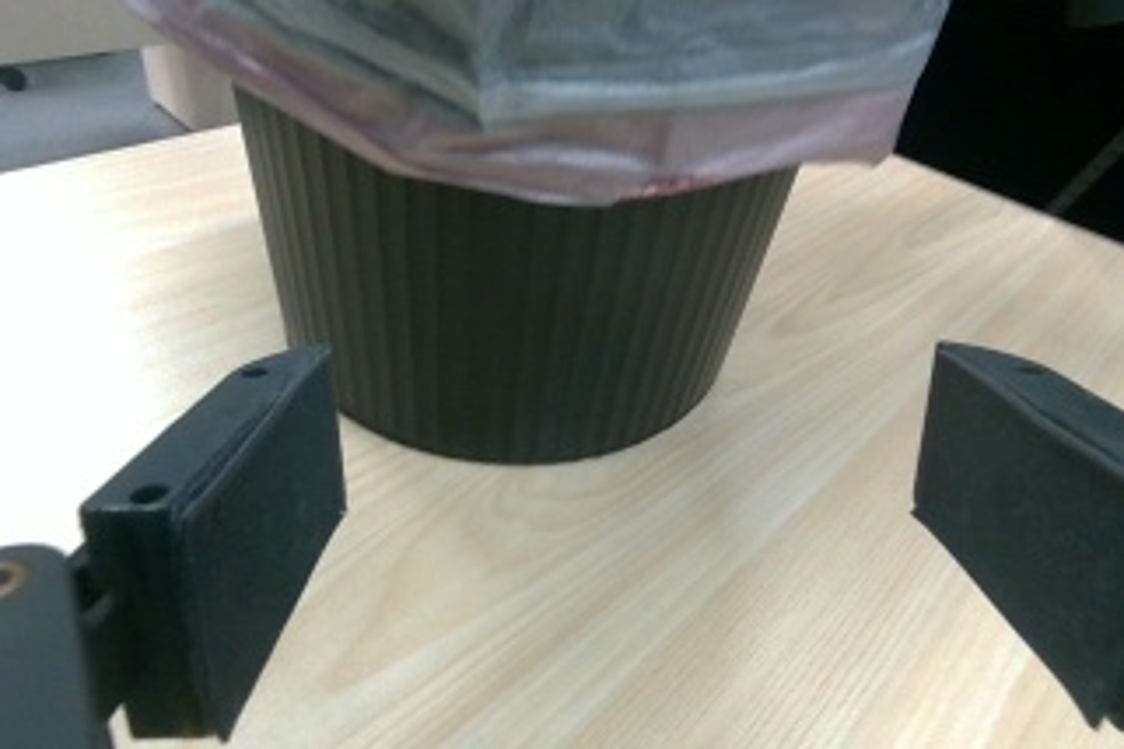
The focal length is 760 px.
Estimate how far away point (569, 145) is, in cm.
18.9
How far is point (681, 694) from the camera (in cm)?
21.4
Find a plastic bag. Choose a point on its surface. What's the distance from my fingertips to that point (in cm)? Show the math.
Where the fingertips would meet: pixel (635, 379), depth: about 11.4 cm
Plastic bag: pixel (604, 57), depth: about 17.7 cm
Ahead = object depth - fingertip depth = 17.7 - 11.4 = 6.3 cm
Right of the fingertips: about -0.2 cm
Down from the fingertips: about -7.1 cm
Straight-line distance = sqrt(ahead^2 + right^2 + down^2) = sqrt(6.3^2 + (-0.2)^2 + (-7.1)^2) = 9.5 cm
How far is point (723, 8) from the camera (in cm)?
17.8
